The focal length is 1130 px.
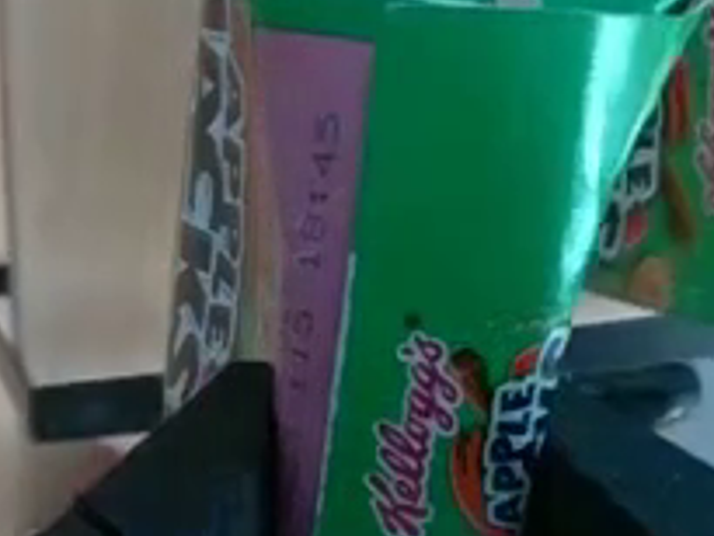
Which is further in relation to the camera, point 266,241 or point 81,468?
point 81,468

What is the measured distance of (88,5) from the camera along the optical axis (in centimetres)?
24.4

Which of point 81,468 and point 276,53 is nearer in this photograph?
point 276,53

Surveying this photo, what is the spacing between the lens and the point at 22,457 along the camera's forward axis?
1.311 feet

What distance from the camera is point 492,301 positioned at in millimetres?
86

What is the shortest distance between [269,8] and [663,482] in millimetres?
44

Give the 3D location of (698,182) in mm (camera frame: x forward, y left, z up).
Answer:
(187, -55, 14)

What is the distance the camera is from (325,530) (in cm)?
9.1

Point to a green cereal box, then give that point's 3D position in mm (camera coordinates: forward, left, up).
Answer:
(353, 332), at (87, 0, -5)

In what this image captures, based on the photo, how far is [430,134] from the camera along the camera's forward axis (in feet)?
0.271

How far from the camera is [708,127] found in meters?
0.184

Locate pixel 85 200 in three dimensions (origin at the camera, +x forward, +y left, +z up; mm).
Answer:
(249, 61, 15)

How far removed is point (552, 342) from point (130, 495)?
0.113 ft

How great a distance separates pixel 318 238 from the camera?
0.281ft

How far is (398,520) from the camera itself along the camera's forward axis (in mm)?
91
